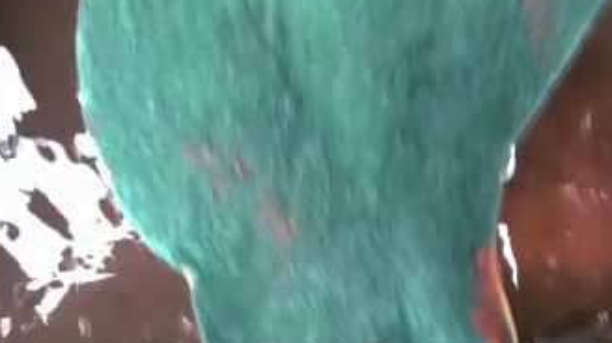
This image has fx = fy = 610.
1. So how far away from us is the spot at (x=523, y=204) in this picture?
About 116 mm.
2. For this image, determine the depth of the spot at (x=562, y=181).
About 114 mm.
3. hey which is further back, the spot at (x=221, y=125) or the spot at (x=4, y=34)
The spot at (x=4, y=34).
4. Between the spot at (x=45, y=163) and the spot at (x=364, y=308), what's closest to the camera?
The spot at (x=364, y=308).
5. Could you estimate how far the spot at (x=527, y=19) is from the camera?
About 73 mm.
